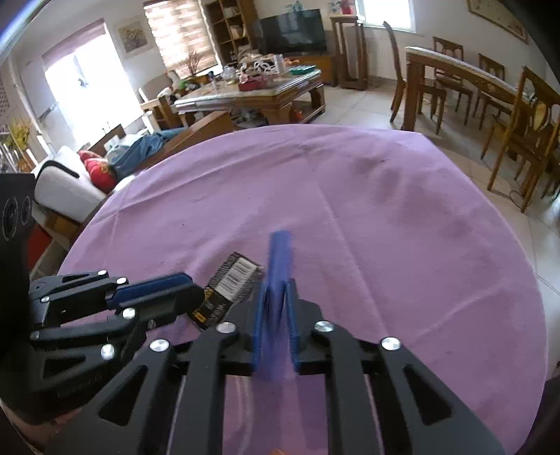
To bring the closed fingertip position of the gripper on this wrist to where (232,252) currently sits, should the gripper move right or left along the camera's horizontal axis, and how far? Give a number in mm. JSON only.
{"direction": "left", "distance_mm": 36}

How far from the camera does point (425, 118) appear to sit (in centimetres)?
158.8

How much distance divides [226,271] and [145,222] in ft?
0.477

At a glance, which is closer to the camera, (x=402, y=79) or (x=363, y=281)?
(x=363, y=281)

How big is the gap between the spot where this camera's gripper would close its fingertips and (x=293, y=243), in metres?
0.047

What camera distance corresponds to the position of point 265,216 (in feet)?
0.611

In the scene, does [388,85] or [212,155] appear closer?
[212,155]

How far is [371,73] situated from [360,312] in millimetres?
3423

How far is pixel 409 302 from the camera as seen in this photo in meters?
0.116

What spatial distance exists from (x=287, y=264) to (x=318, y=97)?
2.171 meters

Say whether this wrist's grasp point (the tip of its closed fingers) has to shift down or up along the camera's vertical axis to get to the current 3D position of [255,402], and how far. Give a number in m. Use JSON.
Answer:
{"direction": "down", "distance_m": 0.063}

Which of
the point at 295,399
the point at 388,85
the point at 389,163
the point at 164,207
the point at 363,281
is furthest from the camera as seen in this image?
the point at 388,85

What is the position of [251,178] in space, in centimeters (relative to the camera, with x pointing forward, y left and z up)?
(22.3, 2.6, 5.9)

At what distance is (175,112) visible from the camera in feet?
7.080

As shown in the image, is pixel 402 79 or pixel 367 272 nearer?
pixel 367 272

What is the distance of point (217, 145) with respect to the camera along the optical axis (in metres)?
0.280

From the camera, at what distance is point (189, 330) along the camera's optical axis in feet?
0.447

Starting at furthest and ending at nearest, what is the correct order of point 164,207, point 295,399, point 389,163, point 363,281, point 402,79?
point 402,79 > point 164,207 > point 389,163 > point 363,281 > point 295,399

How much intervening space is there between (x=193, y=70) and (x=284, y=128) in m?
3.800

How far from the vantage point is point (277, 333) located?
12.0cm

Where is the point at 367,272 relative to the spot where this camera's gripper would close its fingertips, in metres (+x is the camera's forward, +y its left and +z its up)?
(0.007, -0.061, 0.011)

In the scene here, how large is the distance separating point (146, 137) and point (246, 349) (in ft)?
3.307

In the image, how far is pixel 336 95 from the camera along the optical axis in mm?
2166

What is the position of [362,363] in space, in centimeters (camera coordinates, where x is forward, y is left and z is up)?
(6.4, -3.2, -4.7)

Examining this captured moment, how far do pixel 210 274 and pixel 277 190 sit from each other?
9.9 centimetres

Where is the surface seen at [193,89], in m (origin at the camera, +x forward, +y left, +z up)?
(2.387, 1.165, 2.051)

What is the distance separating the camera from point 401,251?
0.138 metres
